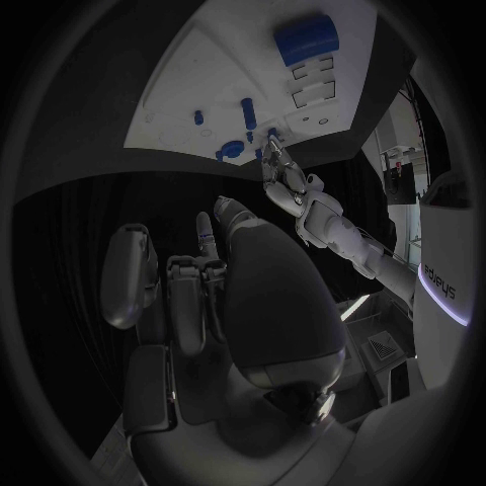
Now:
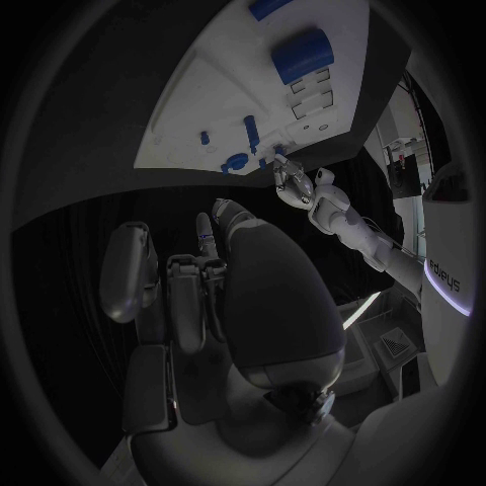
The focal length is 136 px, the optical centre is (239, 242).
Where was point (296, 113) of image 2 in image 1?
[296, 101]
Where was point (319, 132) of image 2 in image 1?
[318, 126]
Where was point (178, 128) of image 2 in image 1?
[171, 104]
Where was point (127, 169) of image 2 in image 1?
[116, 148]
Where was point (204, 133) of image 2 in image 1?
[198, 112]
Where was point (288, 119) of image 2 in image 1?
[287, 108]
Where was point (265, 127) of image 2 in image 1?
[264, 113]
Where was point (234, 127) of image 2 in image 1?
[230, 109]
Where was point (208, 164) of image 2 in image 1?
[201, 149]
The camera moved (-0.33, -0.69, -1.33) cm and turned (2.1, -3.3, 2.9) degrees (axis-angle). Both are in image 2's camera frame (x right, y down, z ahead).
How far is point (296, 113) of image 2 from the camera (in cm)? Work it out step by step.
In image 1: (296, 101)
Lens distortion: too large to triangulate
Depth ≈ 16.9 cm
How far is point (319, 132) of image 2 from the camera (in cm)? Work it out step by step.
In image 1: (318, 126)
Lens distortion: too large to triangulate
Depth ≈ 25.6 cm
